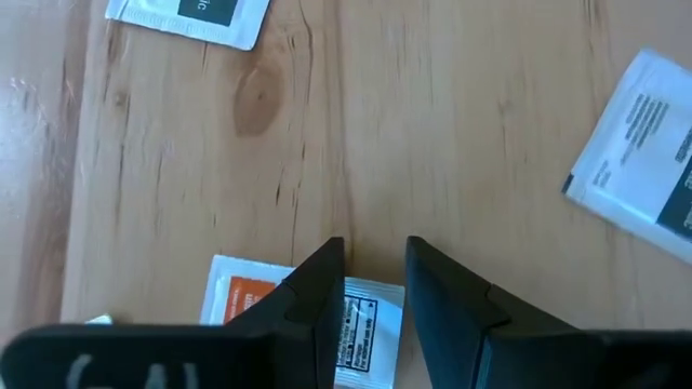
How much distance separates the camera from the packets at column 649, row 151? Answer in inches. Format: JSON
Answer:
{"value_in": 4.3}
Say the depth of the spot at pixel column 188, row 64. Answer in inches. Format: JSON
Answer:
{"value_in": 5.0}
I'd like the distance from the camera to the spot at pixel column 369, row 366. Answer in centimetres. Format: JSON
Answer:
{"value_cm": 10.6}
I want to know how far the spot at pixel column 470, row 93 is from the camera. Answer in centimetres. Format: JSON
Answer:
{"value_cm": 11.7}
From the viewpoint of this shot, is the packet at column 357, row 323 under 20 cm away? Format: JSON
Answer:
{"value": true}
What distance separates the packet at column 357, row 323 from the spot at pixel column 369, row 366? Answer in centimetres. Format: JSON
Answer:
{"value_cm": 1.3}
